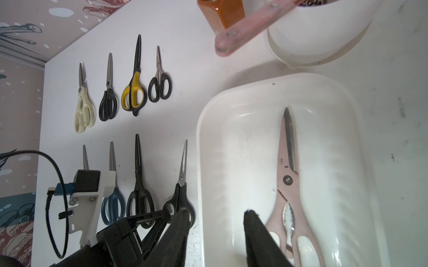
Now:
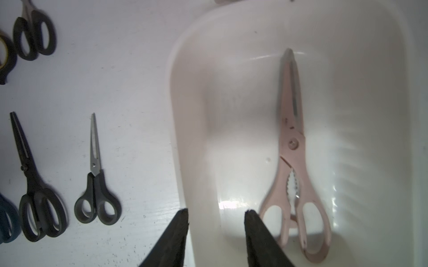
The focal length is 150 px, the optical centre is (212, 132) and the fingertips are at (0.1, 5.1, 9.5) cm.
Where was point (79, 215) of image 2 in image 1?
[166, 214]
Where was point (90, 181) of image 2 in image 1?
[177, 190]
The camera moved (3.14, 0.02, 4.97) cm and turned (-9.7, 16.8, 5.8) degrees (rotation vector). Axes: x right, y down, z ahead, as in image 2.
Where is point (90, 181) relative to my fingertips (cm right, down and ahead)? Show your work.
Same point in image 1: (177, 190)
Lens distortion: small
Corrected for the turn = (177, 190) rotated by (9.7, -16.8, -5.8) degrees = (135, 173)
Parallax in x = 135 − 90 = 45 px
Pixels from centre = 135 − 212 = -77 px
Depth = (focal length × move right − pixels from centre × move ahead) ÷ parallax = (150 × 3.14 − (-77) × 4.97) ÷ 45 = (471 − (-382.69)) ÷ 45 = 853.69 ÷ 45 = 19.0 cm
Right of the camera ≈ -15.6 cm
Down from the camera ≈ 5.8 cm
From the fingertips = (right, down, depth) − fingertips = (-15.6, 5.8, 19.0) − (0.1, 5.1, 9.5) = (-15.7, 0.7, 9.5) cm
Between the fingers? no
